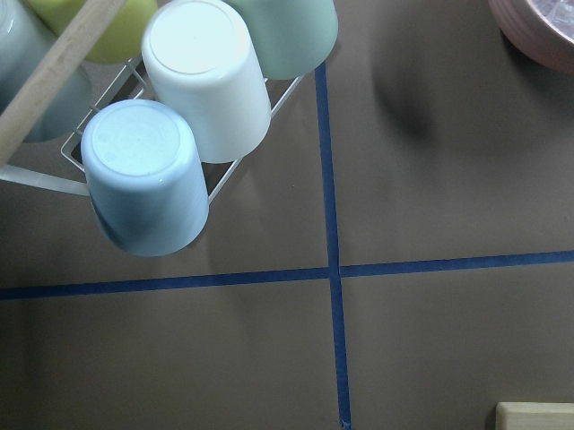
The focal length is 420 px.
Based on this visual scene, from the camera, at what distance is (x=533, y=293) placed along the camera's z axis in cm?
36.2

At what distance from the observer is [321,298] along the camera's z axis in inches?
14.39

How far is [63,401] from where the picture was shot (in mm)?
367

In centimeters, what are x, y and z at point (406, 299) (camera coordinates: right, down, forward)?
(10.4, 7.2, 36.4)

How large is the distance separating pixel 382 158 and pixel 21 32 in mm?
275

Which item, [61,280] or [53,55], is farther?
[61,280]

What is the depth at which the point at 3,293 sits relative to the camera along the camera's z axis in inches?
14.62

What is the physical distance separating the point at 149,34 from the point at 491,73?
29.5cm

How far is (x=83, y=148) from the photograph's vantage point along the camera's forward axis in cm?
21.4

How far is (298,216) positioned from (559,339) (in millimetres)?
250

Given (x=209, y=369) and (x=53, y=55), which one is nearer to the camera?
(x=53, y=55)

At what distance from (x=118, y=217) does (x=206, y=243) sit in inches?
5.47

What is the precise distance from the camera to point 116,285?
369mm

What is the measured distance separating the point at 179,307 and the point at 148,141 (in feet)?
0.632

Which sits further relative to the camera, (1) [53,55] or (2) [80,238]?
(2) [80,238]

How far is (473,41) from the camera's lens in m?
0.370

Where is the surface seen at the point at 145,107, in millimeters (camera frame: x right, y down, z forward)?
(-76, -59, 224)

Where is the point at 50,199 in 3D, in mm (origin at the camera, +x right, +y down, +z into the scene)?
(-212, -16, 373)

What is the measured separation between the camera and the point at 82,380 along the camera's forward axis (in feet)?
1.205

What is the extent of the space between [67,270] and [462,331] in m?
0.351

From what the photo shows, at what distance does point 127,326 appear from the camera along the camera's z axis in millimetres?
368
